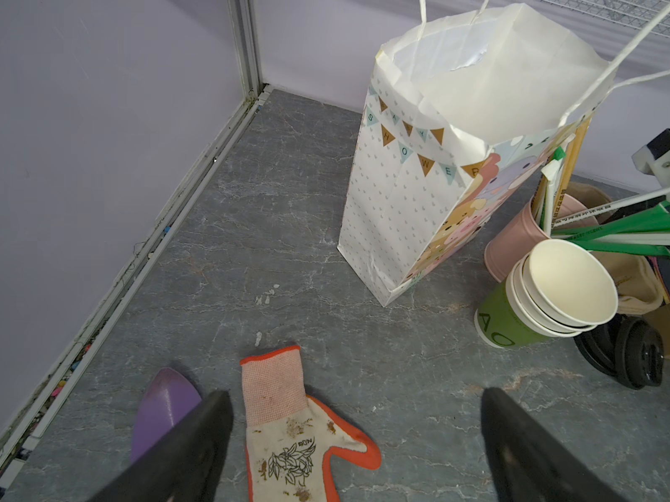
The point at <458, 85> is how far from the point at <572, 460>? I need it in centimetres.
Answer:
About 35.9 cm.
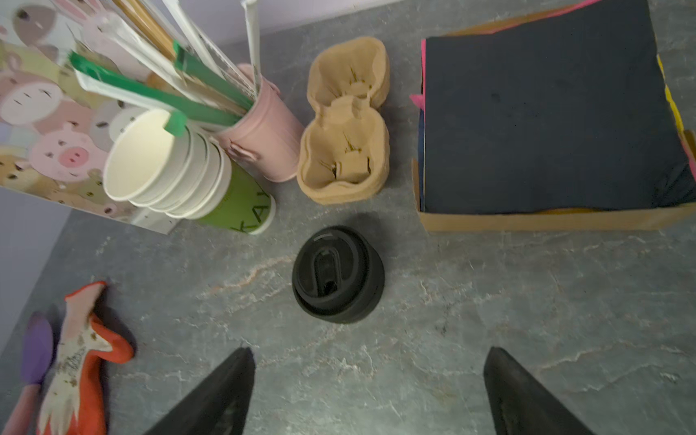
The point at <194, 207> is how far from the point at <191, 241>? I need it in centimetres.
Answer:
About 17.7 cm.
